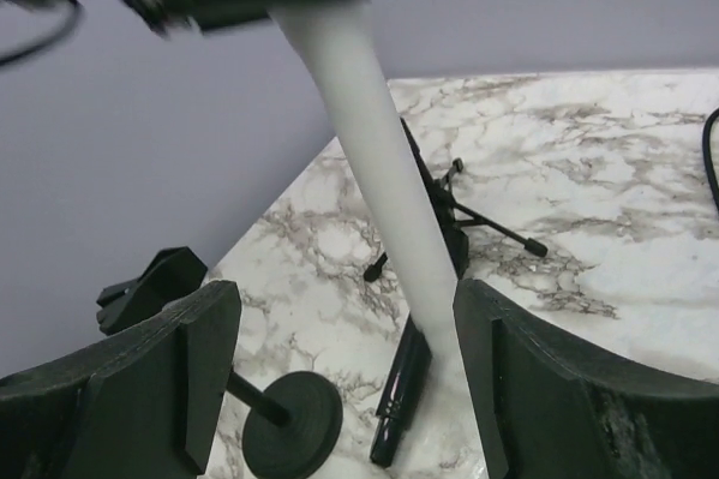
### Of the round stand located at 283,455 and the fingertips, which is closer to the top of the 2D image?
the fingertips

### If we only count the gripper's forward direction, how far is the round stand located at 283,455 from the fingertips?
3.9 cm

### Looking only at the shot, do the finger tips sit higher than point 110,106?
no

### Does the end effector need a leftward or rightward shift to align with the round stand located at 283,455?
left

